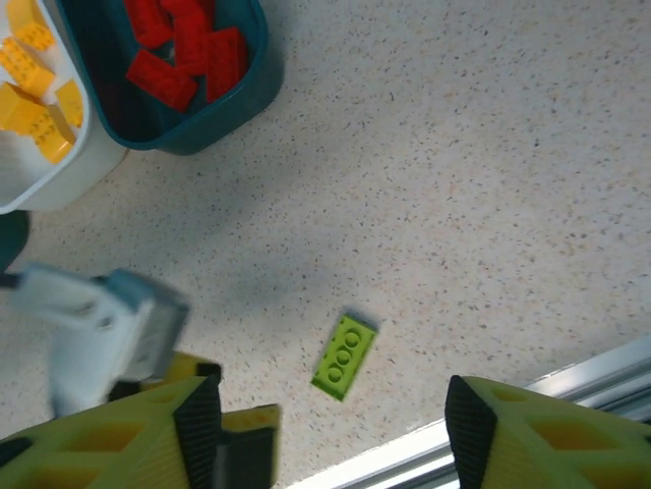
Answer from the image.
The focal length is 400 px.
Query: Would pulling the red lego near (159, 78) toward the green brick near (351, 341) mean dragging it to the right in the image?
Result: yes
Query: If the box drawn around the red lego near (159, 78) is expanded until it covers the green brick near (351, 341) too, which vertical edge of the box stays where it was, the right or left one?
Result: left
